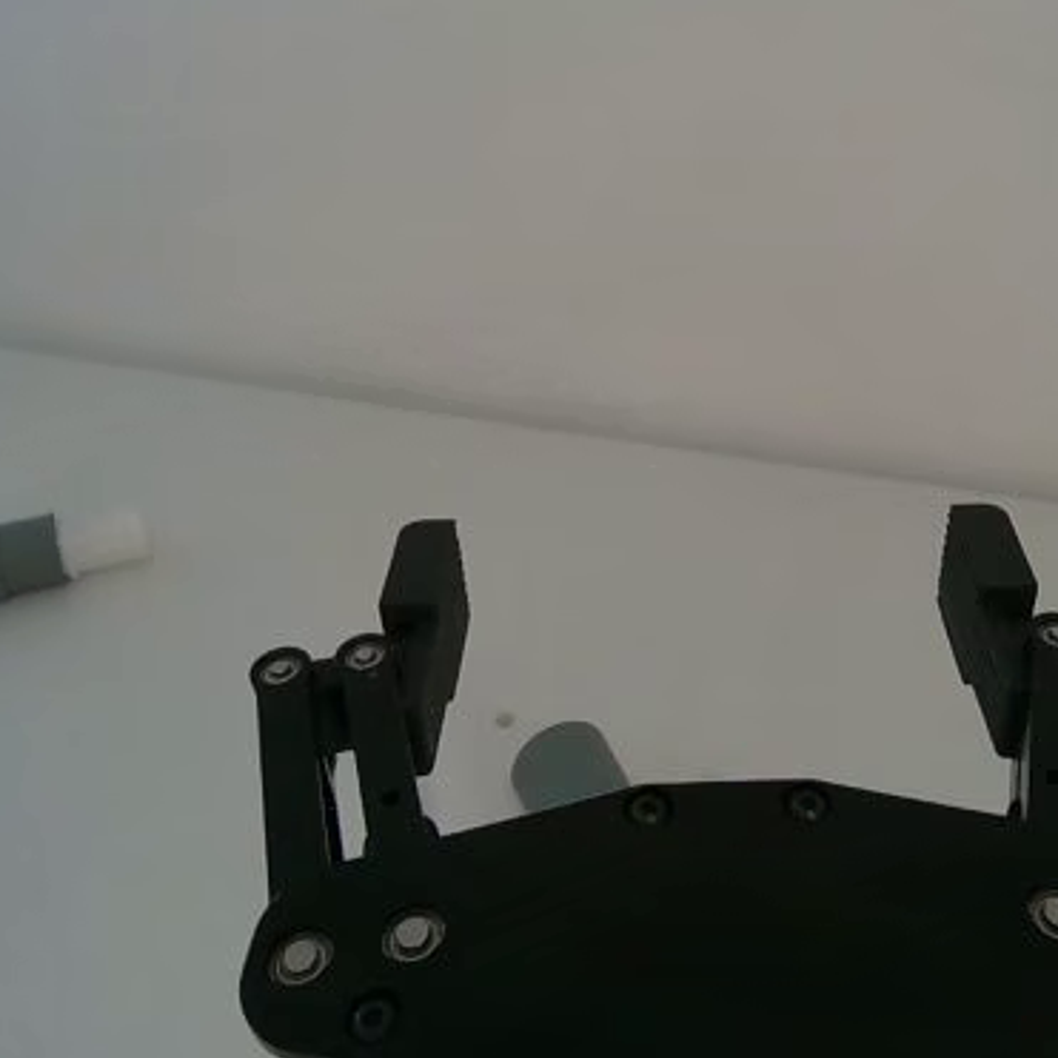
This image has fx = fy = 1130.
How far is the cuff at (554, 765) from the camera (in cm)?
33.2
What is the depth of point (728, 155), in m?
0.423
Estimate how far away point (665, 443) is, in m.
0.494
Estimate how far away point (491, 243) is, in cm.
46.7
